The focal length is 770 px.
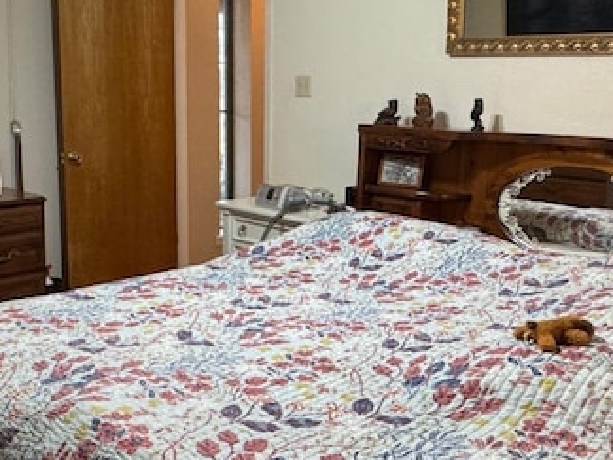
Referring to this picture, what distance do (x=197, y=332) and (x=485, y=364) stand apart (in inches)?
31.7

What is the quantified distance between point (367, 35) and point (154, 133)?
165 centimetres

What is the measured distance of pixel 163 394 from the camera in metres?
1.72

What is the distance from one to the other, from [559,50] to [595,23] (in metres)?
0.17

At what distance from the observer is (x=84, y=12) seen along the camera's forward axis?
14.0 ft

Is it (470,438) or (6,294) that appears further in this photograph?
(6,294)

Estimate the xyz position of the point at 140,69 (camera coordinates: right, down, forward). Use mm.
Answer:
(-940, -925, 4533)

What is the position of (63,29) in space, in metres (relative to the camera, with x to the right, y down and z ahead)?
(-1.28, -1.06, 4.21)

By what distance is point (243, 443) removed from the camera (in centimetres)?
150

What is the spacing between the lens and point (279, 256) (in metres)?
2.87

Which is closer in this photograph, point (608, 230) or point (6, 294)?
point (608, 230)

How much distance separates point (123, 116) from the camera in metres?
4.52

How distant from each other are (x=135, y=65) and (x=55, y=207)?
36.1 inches

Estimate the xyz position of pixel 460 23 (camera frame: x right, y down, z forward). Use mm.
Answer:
(632, -844, 3103)

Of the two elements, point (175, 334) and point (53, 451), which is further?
point (175, 334)

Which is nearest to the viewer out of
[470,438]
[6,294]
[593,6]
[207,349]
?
[470,438]

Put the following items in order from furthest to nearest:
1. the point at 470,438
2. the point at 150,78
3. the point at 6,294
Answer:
the point at 150,78
the point at 6,294
the point at 470,438

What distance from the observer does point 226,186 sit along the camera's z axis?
5841 mm

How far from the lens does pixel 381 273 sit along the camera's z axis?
262 cm

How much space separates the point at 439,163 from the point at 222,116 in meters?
2.90

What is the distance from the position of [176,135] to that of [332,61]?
4.62 ft

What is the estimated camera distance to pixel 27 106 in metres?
4.36

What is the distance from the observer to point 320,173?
386 cm
